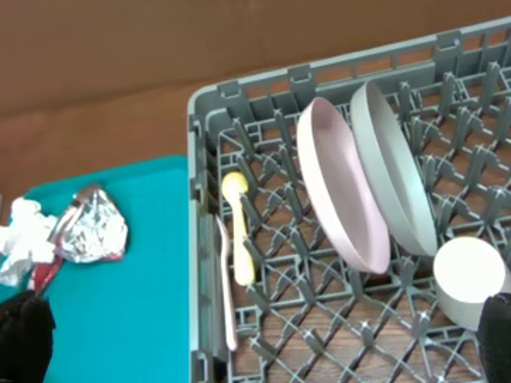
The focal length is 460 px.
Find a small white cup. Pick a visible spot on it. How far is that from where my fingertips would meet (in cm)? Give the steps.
Where the fingertips would meet: at (263, 316), depth ≈ 9.5 cm
Small white cup: at (469, 278), depth ≈ 38.4 cm
Ahead = object depth - fingertip depth = 38.4 - 9.5 = 28.9 cm
Right of the fingertips ≈ 17.3 cm
Down from the fingertips ≈ 7.4 cm
Straight-line distance = sqrt(ahead^2 + right^2 + down^2) = sqrt(28.9^2 + 17.3^2 + 7.4^2) = 34.5 cm
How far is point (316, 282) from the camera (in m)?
0.520
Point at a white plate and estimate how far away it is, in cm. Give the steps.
Pixel: (338, 192)
Opposite edges: (308, 106), (371, 272)
Span in the image = sqrt((371 - 308)^2 + (272 - 106)^2) = 178 px
Actual span ≈ 15.9 cm
Depth = focal length * actual span / span in the image = 460 * 15.9 / 178 = 41.1 cm
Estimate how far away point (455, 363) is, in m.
0.447
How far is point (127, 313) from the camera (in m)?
0.569
